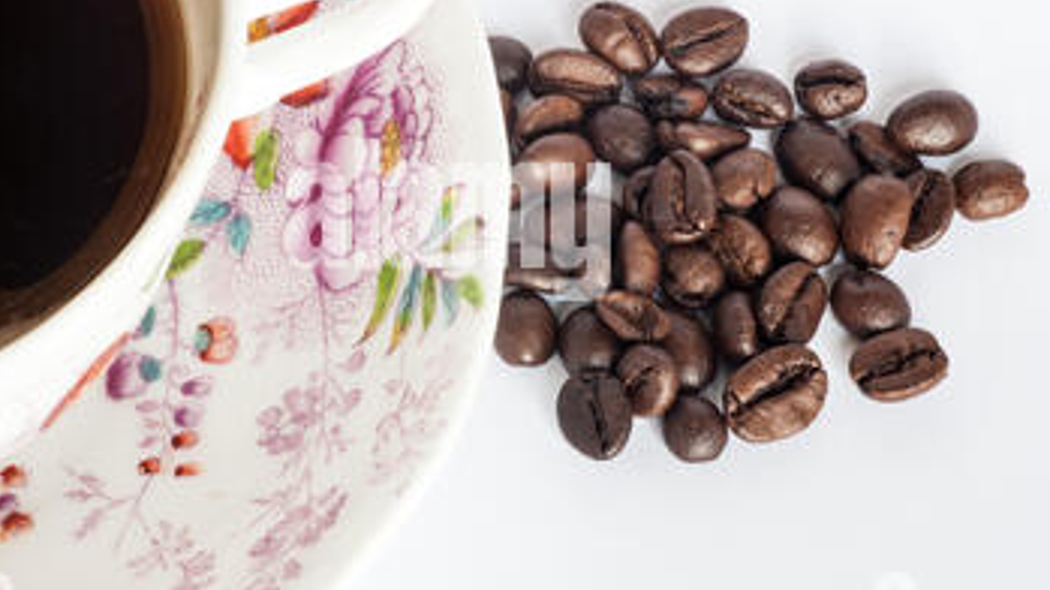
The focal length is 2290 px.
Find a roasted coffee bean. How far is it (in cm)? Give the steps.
Location: (777, 395)
Edge pixels: (732, 425), (819, 362)
Size in pixels = √((819 - 732)² + (425 - 362)²) = 107 px
Physical size ≈ 1.4 cm
Distance = focal length · physical size / size in pixels = 2290 · 1.4 / 107 = 30.0 cm
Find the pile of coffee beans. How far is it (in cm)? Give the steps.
Location: (720, 227)
Edge pixels: (515, 209), (1015, 209)
Size in pixels = 1015 - 515 = 500 px
Physical size ≈ 6.7 cm
Distance = focal length · physical size / size in pixels = 2290 · 6.7 / 500 = 30.7 cm
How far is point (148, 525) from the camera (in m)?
0.225
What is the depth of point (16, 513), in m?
0.228
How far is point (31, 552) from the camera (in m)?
0.226
